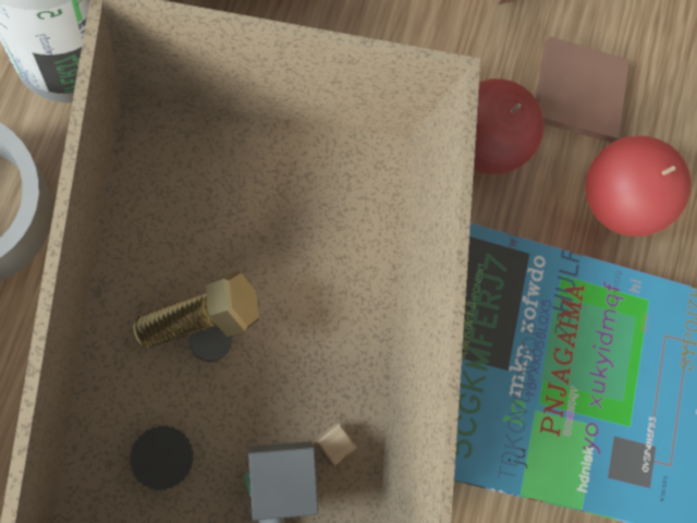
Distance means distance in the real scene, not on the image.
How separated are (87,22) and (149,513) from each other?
0.272 metres

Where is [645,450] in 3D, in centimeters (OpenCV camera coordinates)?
(18.8, 12.0, 50.8)

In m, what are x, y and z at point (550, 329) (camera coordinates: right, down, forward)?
(0.128, 0.043, 0.510)

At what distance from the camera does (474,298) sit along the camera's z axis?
503mm

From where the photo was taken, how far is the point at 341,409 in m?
0.496

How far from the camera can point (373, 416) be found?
49.9cm

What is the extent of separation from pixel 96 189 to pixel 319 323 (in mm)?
156

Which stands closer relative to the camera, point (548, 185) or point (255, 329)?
point (255, 329)

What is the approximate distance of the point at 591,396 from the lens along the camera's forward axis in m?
0.507

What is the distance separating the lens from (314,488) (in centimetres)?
43.2

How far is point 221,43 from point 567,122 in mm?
256

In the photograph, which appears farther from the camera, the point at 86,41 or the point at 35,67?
the point at 35,67

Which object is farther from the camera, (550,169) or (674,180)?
(550,169)

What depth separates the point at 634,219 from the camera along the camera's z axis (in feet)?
1.680

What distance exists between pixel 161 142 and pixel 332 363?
0.575 feet

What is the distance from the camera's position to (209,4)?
529mm

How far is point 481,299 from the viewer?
19.86 inches
